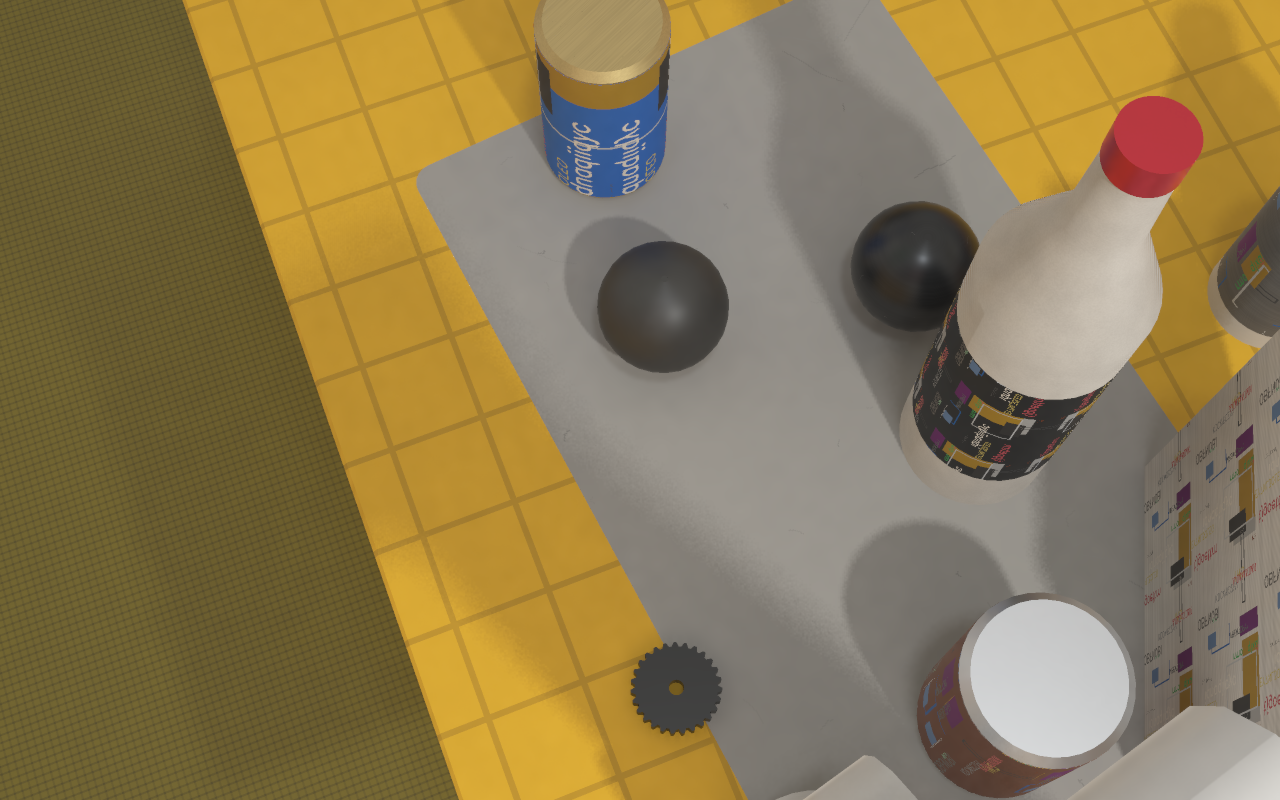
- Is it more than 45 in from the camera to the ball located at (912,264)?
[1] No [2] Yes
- 1
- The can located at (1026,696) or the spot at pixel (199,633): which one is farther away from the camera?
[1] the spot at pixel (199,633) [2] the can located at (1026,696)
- 1
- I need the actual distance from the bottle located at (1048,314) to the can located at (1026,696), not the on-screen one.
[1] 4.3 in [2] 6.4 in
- 2
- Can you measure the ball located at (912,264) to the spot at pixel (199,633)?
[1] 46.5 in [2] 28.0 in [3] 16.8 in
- 1
